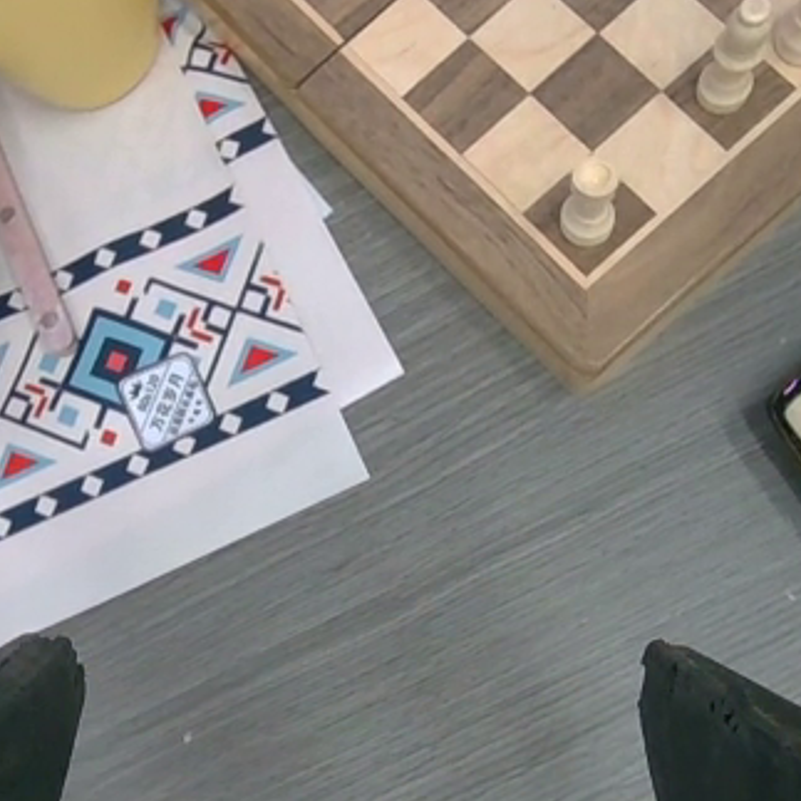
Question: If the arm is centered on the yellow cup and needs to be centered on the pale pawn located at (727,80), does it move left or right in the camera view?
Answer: right

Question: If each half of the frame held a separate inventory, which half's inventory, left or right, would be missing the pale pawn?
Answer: left

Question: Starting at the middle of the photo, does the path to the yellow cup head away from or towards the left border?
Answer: towards

